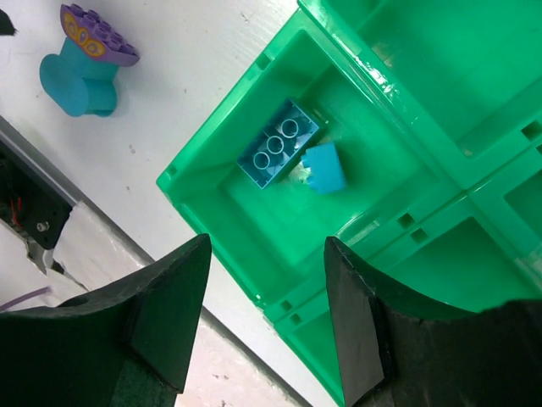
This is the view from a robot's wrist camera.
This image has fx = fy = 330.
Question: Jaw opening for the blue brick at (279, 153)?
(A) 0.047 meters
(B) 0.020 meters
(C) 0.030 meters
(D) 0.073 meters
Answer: (C)

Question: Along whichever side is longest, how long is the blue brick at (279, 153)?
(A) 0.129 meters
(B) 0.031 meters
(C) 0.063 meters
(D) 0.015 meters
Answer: (C)

